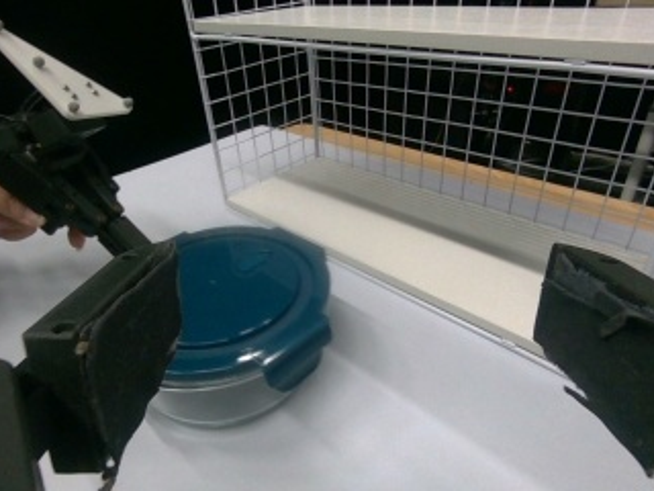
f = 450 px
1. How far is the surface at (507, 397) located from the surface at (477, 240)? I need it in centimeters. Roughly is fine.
About 16 cm, straight-line.
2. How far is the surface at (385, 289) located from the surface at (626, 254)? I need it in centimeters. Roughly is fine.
About 21 cm, straight-line.
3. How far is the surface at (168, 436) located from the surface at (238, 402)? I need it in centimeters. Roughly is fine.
About 5 cm, straight-line.
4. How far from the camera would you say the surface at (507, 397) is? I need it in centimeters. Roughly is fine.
Roughly 28 cm from the viewpoint.
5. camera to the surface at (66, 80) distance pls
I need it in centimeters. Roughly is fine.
I'd estimate 29 cm.
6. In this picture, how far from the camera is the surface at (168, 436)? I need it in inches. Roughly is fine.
Somewhere near 11 in.
